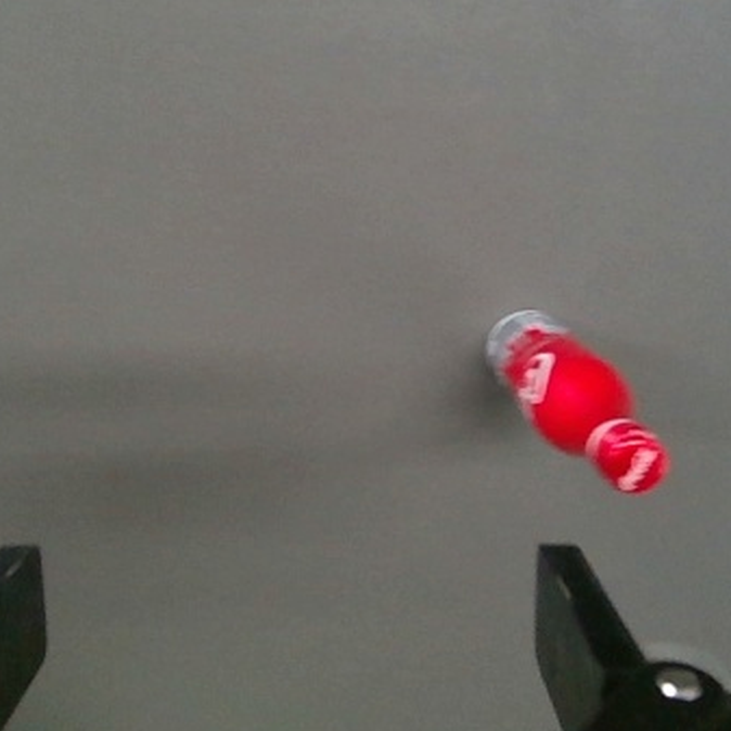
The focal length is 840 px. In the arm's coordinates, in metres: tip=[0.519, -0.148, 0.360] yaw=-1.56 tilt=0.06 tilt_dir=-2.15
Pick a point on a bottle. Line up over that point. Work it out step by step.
Bottle: pixel (571, 395)
Going straight down, the gripper lands at: (289, 262)
Offset right in the image ~ 0.133 m
Offset up in the image ~ -0.047 m
Image right, in the arm's axes = (cos(yaw), sin(yaw)) = (cos(-1.56), sin(-1.56)) = (0.011, -1.000)
Image up, in the arm's axes = (-sin(yaw), cos(yaw)) = (1.000, 0.011)
Move = offset right * image right + offset up * image up = 0.133 * (0.011, -1.000) + (-0.047) * (1.000, 0.011) = (-0.046, -0.134) m
Target = tip + move = (0.519, -0.148) + (-0.046, -0.134) = (0.473, -0.282) m
Length of the move = sqrt((-0.046)**2 + (-0.134)**2) = 0.142 m
Lined up before moving (within 0.02 m)? 0.142 >= 0.02, so no
